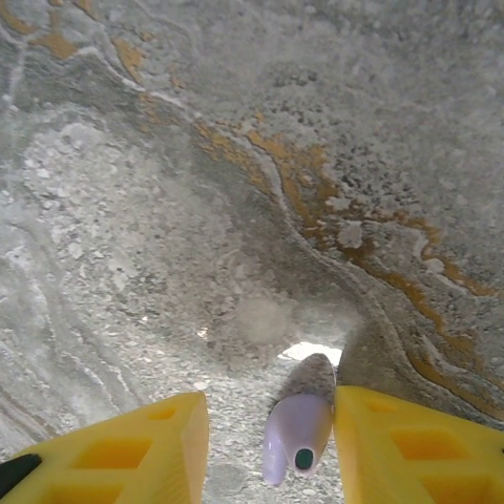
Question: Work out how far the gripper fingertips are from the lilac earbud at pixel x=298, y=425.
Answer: My estimate: 0.8 cm.

